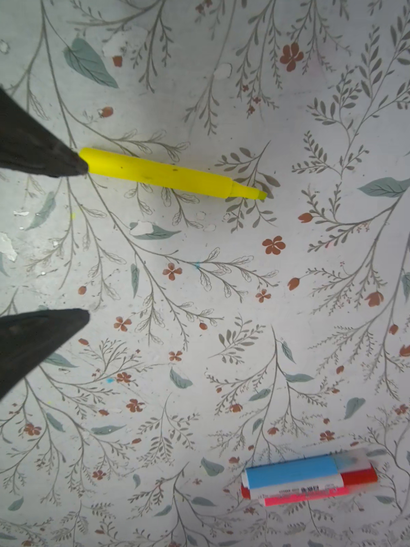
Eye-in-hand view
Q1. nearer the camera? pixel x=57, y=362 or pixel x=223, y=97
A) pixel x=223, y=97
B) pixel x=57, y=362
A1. A

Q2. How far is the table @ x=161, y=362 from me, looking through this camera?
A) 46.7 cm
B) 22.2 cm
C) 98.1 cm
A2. B

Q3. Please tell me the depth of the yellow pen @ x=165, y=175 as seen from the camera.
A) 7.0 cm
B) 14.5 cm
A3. B

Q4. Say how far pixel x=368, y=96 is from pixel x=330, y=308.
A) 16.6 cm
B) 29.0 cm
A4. A

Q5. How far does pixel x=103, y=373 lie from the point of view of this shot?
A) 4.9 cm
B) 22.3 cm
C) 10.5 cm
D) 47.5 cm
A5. B

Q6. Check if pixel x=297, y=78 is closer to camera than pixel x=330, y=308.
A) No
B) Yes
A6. B

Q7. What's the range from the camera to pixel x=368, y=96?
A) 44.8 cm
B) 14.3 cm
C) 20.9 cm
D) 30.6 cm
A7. B

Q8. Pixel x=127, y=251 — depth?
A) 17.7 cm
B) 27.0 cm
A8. A

